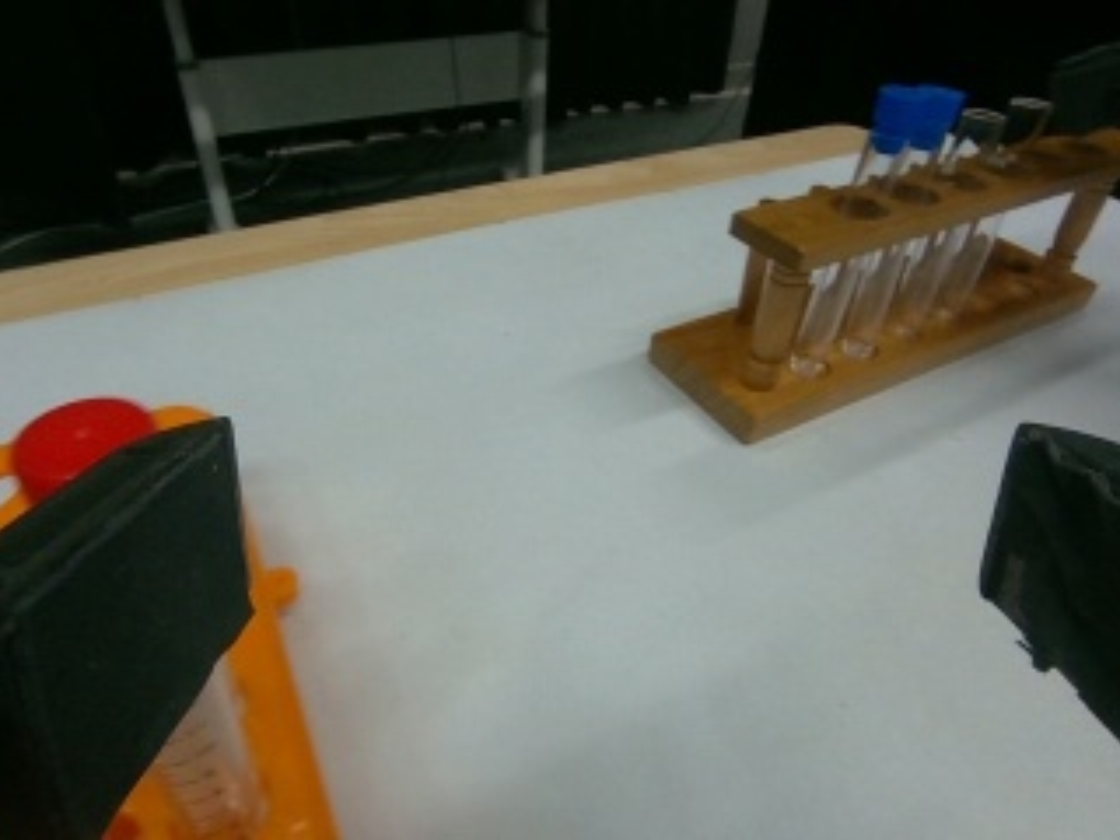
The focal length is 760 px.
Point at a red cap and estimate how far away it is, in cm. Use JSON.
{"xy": [96, 425], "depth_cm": 11.8}
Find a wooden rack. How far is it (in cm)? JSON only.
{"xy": [719, 355], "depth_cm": 32.6}
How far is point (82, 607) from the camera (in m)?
0.061
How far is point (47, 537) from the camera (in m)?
0.062
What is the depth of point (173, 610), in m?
0.072
